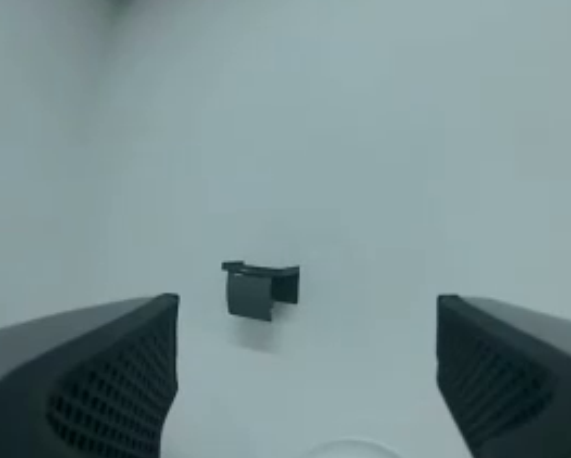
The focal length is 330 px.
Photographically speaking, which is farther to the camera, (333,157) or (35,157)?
(35,157)

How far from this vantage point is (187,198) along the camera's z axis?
3.495 ft

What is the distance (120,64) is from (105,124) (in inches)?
12.59

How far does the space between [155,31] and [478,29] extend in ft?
4.42

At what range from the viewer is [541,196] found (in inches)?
23.77

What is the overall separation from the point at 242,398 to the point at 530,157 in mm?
972

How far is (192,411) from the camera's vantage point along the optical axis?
1009 mm

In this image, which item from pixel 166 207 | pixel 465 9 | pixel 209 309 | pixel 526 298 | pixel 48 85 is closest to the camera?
pixel 526 298

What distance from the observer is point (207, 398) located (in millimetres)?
984

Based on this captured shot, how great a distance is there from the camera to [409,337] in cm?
73.4

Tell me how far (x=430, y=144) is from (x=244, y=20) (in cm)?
81.9

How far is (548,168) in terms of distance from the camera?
595 mm

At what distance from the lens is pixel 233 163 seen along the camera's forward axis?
99.1 cm

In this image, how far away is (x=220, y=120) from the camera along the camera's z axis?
3.377ft

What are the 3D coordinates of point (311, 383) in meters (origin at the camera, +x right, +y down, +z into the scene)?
(0.061, 0.396, 0.837)

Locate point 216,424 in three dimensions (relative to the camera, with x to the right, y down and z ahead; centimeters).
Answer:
(-20.9, 59.5, 96.6)

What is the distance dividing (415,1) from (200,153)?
83.5 centimetres

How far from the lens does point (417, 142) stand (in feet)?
2.42

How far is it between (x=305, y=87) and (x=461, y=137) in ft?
1.53

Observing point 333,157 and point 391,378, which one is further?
point 333,157

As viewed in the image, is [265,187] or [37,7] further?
[37,7]

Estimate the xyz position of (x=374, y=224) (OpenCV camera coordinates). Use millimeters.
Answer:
(215, -6, 783)

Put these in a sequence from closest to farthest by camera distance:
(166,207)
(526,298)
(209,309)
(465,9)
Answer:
1. (526,298)
2. (465,9)
3. (209,309)
4. (166,207)
